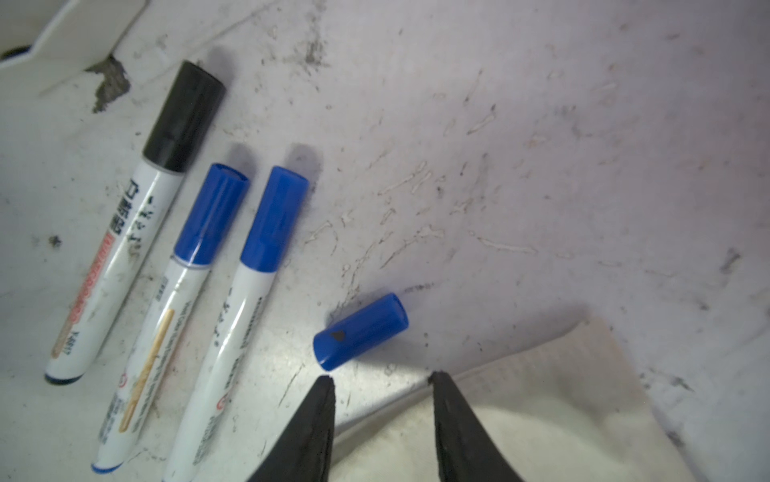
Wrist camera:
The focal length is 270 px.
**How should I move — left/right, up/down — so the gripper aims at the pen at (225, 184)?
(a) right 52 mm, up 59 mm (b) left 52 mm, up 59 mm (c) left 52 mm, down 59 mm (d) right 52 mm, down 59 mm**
b

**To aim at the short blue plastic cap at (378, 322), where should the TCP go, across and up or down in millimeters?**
right 0 mm, up 17 mm

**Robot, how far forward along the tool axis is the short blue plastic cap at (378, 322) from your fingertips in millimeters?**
12 mm

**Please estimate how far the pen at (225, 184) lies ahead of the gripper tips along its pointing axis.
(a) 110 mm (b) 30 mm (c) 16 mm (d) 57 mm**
b

